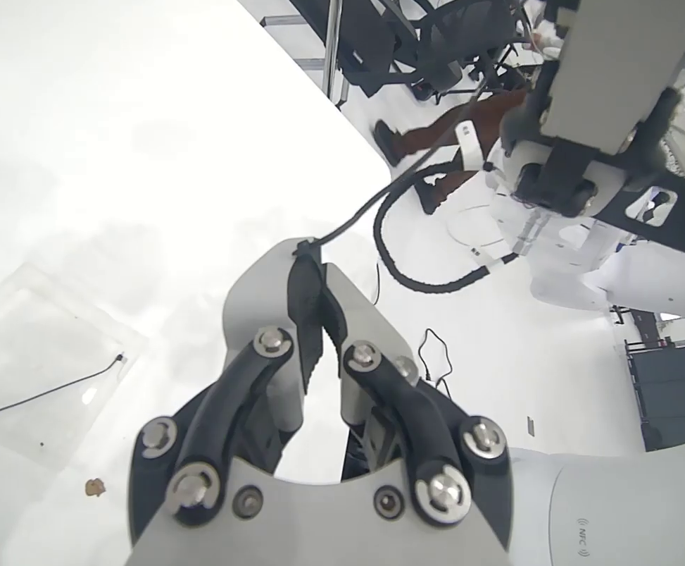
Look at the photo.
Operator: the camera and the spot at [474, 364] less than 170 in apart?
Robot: yes
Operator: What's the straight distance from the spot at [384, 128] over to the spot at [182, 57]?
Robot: Around 78 in.
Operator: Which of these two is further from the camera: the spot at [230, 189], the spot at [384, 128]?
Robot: The spot at [384, 128] is the farther one.
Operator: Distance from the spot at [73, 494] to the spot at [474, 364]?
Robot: Close to 90 in.
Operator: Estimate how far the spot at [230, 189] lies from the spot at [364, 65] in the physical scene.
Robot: Straight line: 35 in.
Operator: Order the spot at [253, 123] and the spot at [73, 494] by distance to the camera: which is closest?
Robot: The spot at [73, 494] is closer to the camera.
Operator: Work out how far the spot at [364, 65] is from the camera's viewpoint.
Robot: The camera is 40 in from the spot at [364, 65].
